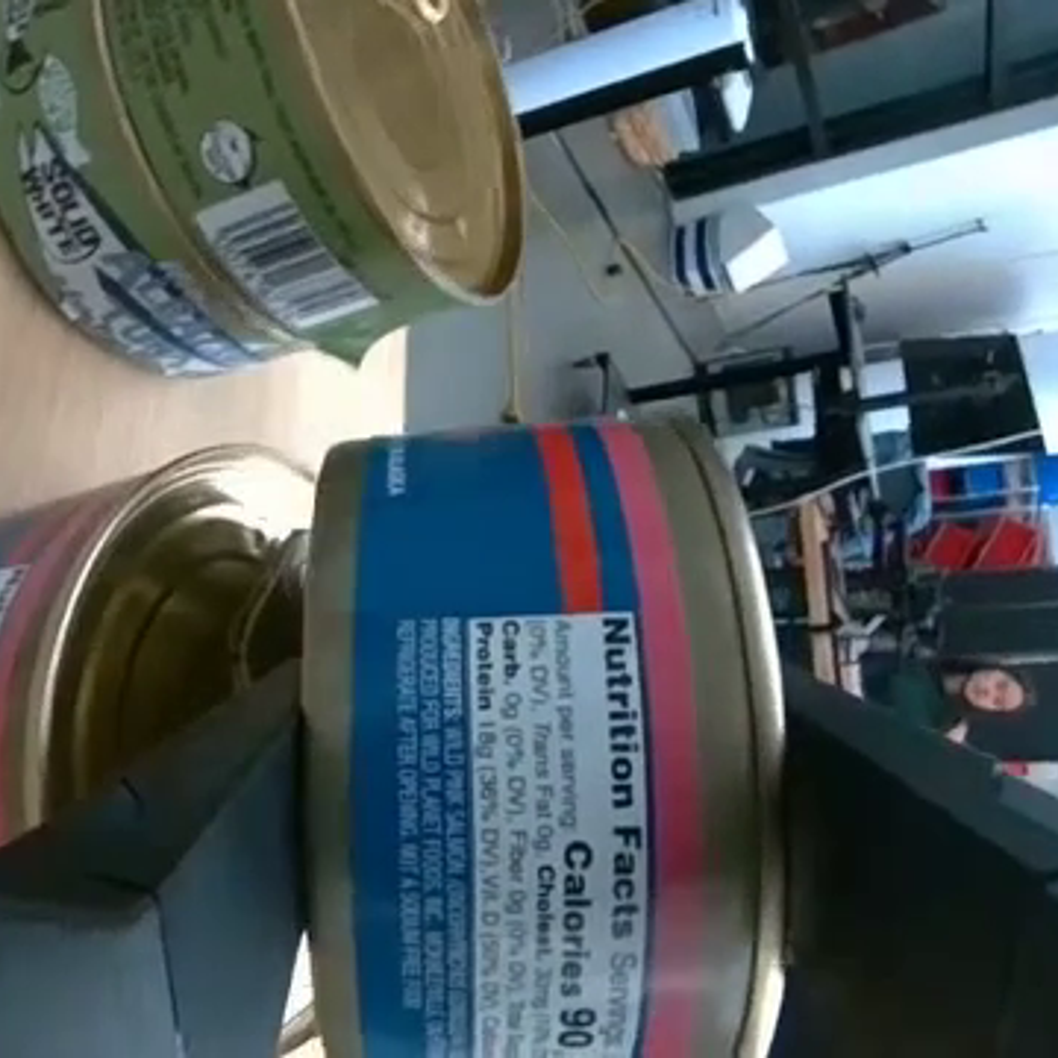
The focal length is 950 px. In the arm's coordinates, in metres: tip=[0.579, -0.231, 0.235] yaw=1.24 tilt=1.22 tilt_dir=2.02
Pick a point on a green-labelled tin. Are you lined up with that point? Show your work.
Green-labelled tin: at (242, 163)
Going straight down, the gripper lands at: (12, 740)
Error right in the image: about -0.018 m, ignoring height (the point only appears right of the landing spot because of the viewpoint)
Error up in the image: about 0.077 m
Image right, in the arm's axes = (cos(yaw), sin(yaw)) = (cos(1.24), sin(1.24)) = (0.325, 0.946)
Image up, in the arm's axes = (-sin(yaw), cos(yaw)) = (-0.946, 0.325)
Move = error right * image right + error up * image up = -0.018 * (0.325, 0.946) + 0.077 * (-0.946, 0.325) = (-0.079, 0.008) m
Target = tip + move = (0.579, -0.231) + (-0.079, 0.008) = (0.500, -0.223) m
Length of the move = sqrt((-0.079)^2 + 0.008^2) = 0.079 m
Lined up (within 0.02 m)? 0.079 >= 0.02, so no
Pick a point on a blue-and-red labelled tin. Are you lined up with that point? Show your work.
Blue-and-red labelled tin: at (542, 750)
Going straight down, the gripper lands at: (12, 740)
Error right in the image: about -0.020 m, ignoring height (the point only appears right of the landing spot because of the viewpoint)
Error up in the image: about -0.009 m
Image right, in the arm's axes = (cos(yaw), sin(yaw)) = (cos(1.24), sin(1.24)) = (0.325, 0.946)
Image up, in the arm's axes = (-sin(yaw), cos(yaw)) = (-0.946, 0.325)
Move = error right * image right + error up * image up = -0.020 * (0.325, 0.946) + (-0.009) * (-0.946, 0.325) = (0.002, -0.022) m
Target = tip + move = (0.579, -0.231) + (0.002, -0.022) = (0.581, -0.253) m
Length of the move = sqrt(0.002^2 + (-0.022)^2) = 0.022 m
Lined up (within 0.02 m)? 0.022 >= 0.02, so no
